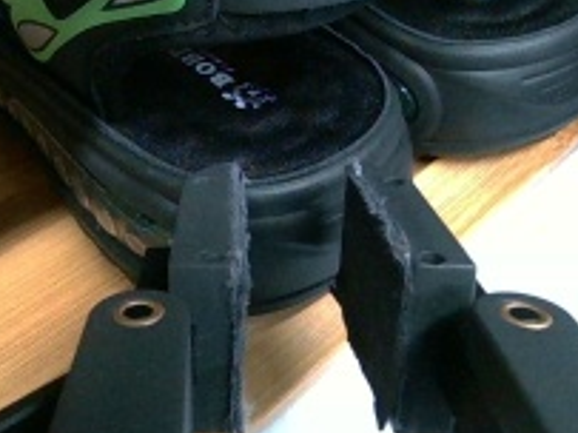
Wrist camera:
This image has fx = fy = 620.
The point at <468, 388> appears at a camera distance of 7 cm.
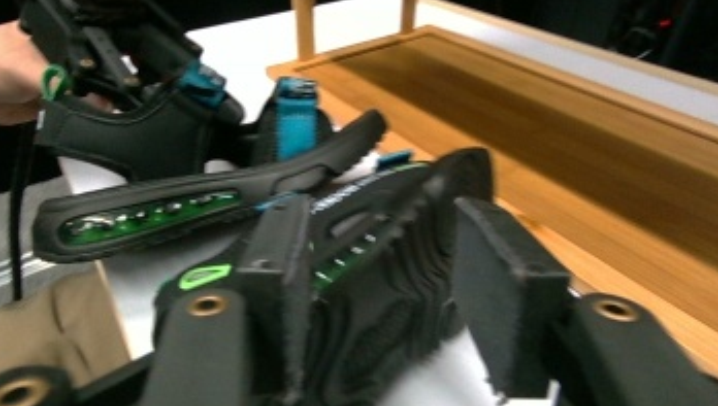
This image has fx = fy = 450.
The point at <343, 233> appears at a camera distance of 16 cm.
